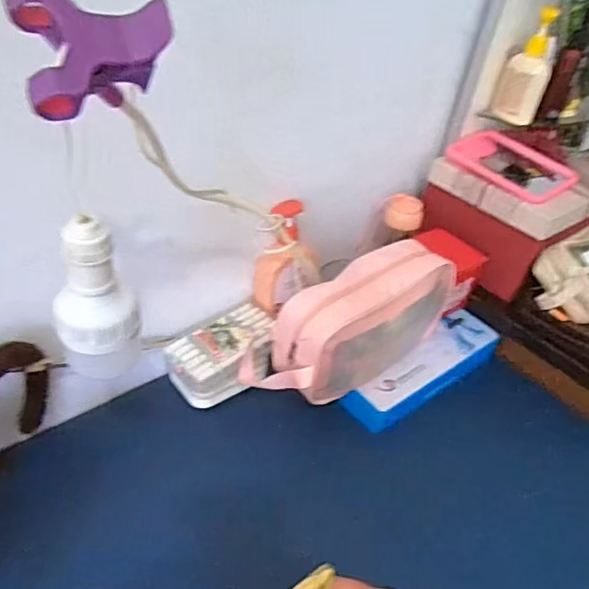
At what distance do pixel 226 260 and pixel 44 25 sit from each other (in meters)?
0.509

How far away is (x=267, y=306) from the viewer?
860 millimetres

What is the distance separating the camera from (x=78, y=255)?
38.4cm

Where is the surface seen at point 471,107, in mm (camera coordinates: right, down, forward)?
(301, -320, 995)

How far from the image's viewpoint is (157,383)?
32.55 inches

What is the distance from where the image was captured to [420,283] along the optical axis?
29.80 inches

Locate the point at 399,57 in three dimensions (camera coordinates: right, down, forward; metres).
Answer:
(0.160, -0.367, 0.891)

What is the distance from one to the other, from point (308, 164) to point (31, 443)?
2.018ft

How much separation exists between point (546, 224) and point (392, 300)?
0.314 m

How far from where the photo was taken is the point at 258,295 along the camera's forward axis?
0.871 metres

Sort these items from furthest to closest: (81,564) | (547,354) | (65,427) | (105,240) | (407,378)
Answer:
(547,354), (407,378), (65,427), (81,564), (105,240)

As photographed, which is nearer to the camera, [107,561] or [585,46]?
[107,561]

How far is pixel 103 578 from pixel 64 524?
9.1cm

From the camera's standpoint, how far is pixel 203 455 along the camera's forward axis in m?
0.810

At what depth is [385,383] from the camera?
0.829 metres

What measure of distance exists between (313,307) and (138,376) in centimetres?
31.0

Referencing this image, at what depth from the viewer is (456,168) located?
37.34 inches

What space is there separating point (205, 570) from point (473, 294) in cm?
64.9

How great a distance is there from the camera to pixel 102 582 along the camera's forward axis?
68.5 cm

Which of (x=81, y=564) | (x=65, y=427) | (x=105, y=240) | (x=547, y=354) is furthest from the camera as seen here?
(x=547, y=354)

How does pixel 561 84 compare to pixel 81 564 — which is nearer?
pixel 81 564

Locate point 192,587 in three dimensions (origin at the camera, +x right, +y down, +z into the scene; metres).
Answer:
(-0.150, 0.434, 0.756)

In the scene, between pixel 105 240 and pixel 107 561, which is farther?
pixel 107 561
